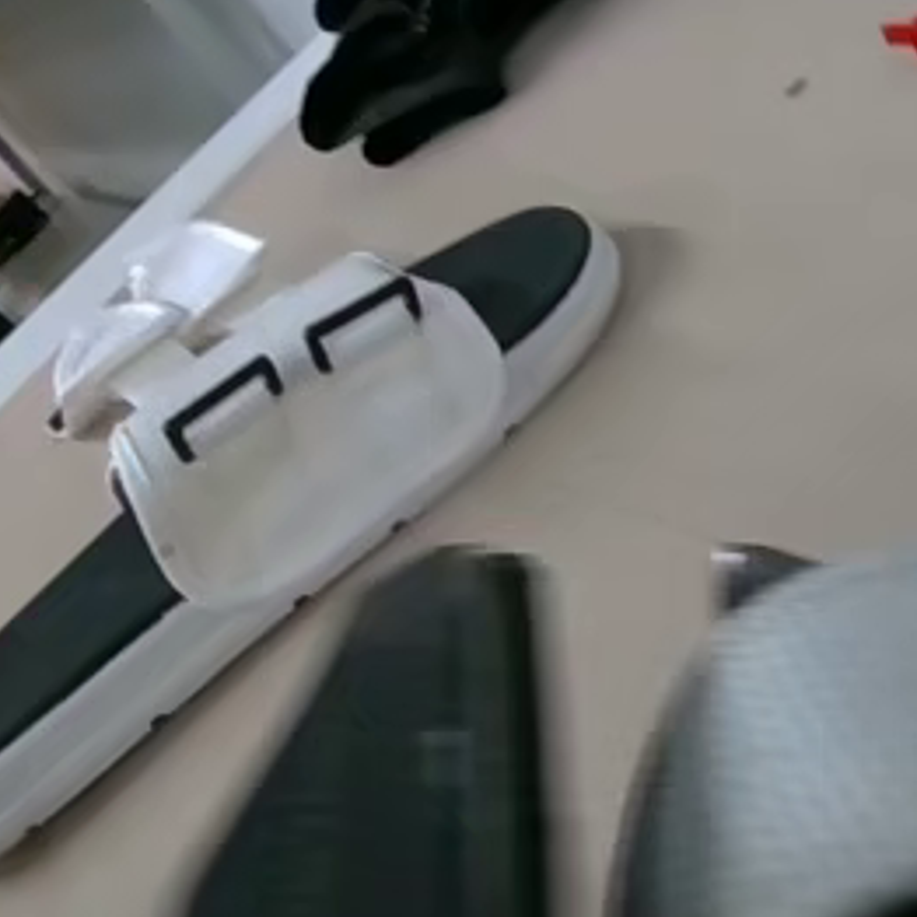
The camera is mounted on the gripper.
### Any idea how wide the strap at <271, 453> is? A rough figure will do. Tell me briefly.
Close to 0.07 meters.

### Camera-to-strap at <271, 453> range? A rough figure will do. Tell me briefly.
About 0.35 meters.

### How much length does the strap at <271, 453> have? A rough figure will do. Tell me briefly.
About 0.10 meters.

